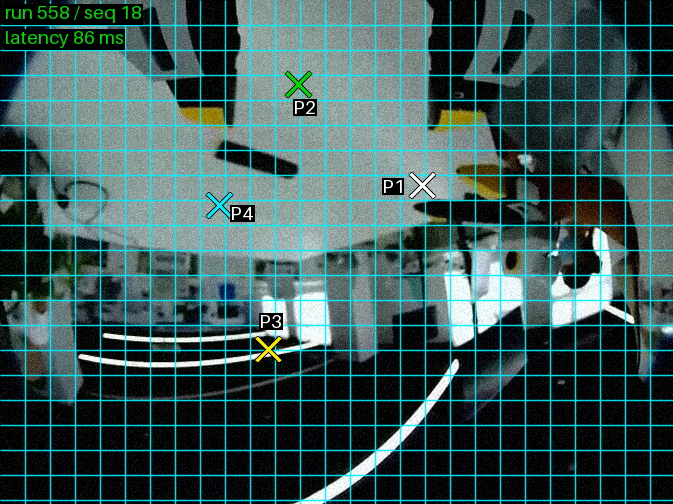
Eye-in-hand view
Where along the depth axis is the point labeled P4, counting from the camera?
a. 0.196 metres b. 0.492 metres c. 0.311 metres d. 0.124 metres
b
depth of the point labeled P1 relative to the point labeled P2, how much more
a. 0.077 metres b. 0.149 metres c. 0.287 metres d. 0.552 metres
c
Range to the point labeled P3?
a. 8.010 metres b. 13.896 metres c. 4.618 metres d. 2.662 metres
c
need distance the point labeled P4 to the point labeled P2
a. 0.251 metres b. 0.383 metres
b
